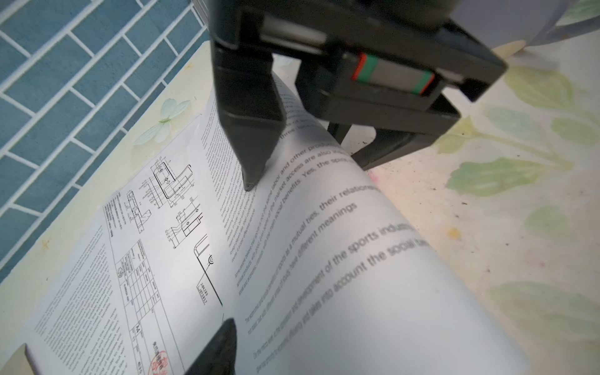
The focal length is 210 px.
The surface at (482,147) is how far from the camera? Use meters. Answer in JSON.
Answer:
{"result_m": 0.153}
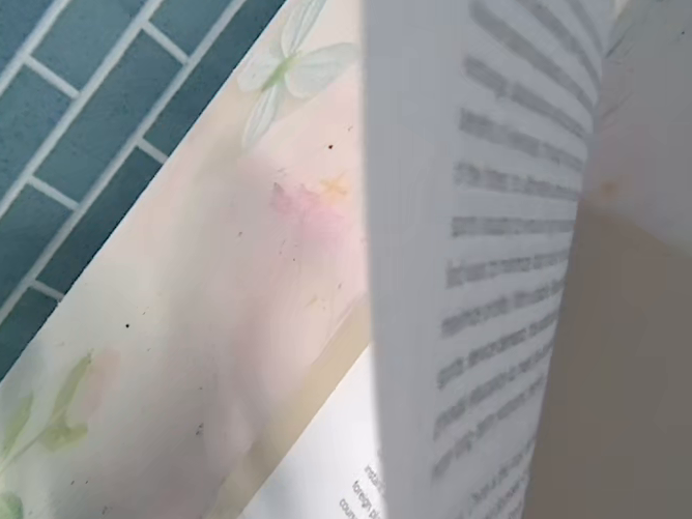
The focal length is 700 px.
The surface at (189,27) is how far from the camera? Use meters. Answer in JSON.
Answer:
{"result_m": 0.497}
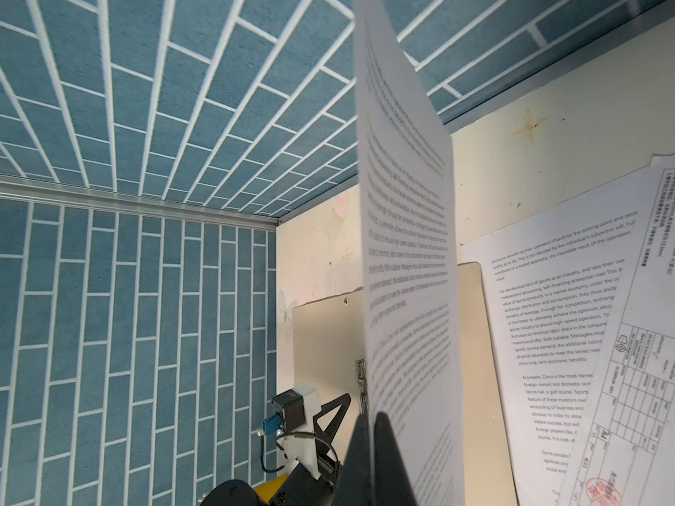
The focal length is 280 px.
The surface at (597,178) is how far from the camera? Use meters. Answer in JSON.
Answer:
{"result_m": 0.229}
